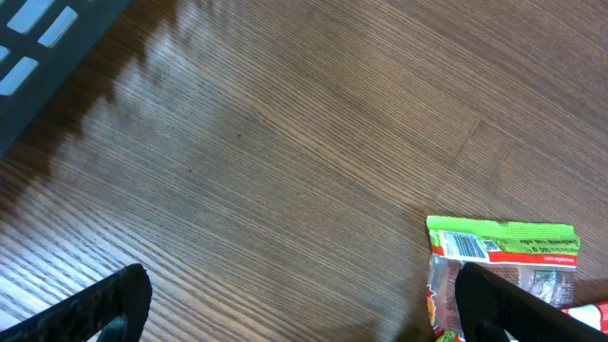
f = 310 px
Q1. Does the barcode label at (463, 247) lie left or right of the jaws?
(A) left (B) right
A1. B

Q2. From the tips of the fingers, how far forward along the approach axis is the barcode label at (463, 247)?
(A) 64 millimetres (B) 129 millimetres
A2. B

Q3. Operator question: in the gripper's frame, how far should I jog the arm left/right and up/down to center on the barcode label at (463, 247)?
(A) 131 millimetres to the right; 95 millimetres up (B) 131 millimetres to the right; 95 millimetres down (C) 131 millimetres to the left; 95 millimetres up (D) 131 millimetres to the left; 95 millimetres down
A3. B

